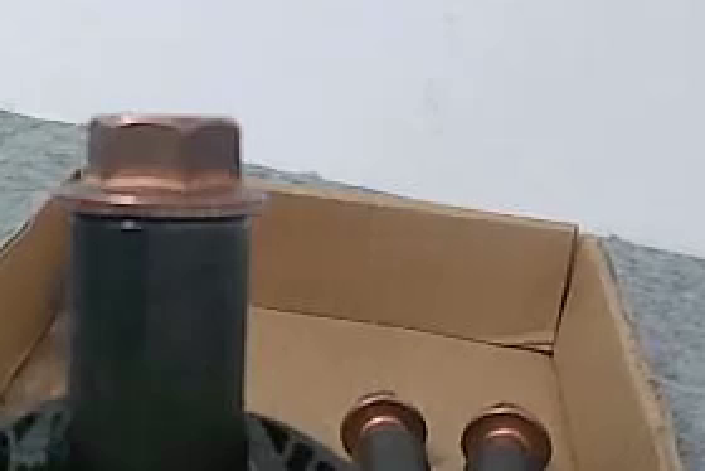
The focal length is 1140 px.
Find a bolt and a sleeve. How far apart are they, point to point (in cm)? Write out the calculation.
Bolt: at (159, 157), depth ≈ 11.3 cm
Sleeve: at (154, 379), depth ≈ 11.1 cm
Offset across the image ≈ 2.2 cm
Depth offset = 11.3 - 11.1 = 0.2 cm
Straight-line distance = √(offset across the image² + depth offset²) = √(2.2² + 0.2²) = 2.2 cm
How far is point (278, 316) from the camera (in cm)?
37.0
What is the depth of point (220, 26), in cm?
49.1
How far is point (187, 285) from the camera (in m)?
0.110
